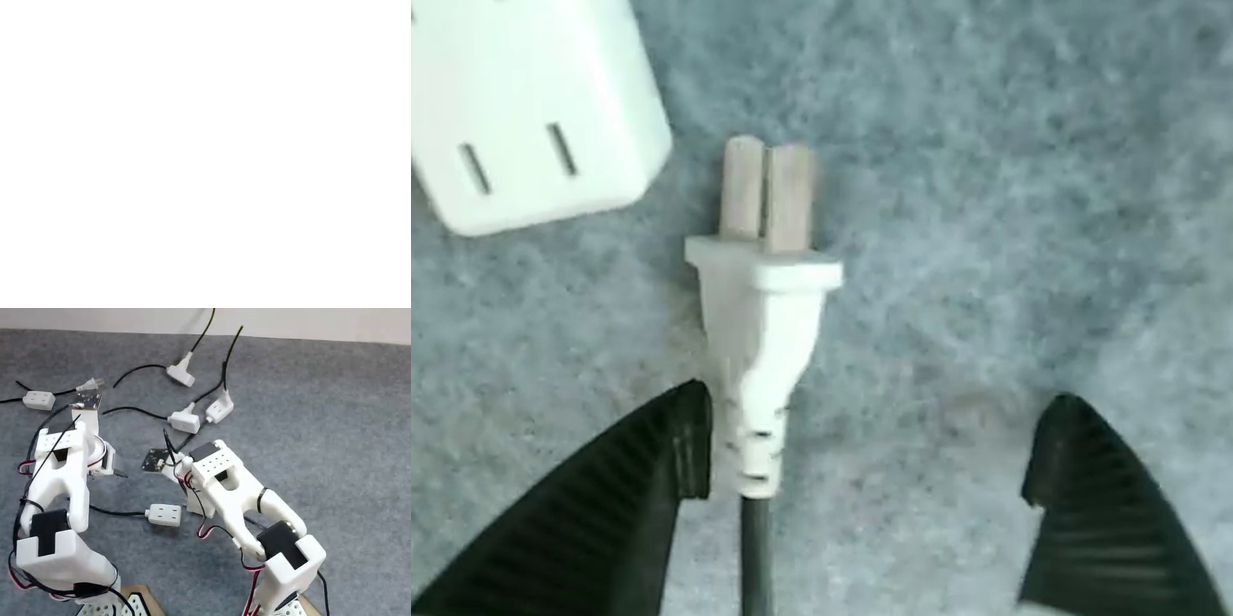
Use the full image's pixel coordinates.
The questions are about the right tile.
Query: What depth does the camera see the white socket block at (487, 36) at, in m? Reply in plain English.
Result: The range from the camera to the white socket block at (487, 36) is 0.092 metres.
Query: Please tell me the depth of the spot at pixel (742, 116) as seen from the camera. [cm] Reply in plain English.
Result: The z-distance from the camera to the spot at pixel (742, 116) is 11.7 centimetres.
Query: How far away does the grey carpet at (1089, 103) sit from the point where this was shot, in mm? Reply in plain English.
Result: The grey carpet at (1089, 103) is at a depth of 117 millimetres.
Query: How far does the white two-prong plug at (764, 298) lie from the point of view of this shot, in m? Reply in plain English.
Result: The white two-prong plug at (764, 298) has a depth from the camera of 0.116 metres.
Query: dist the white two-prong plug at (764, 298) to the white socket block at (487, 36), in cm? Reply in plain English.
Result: The 3D distance between the white two-prong plug at (764, 298) and the white socket block at (487, 36) comes to 5.3 centimetres.
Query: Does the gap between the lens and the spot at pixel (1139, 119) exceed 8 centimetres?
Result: Yes.
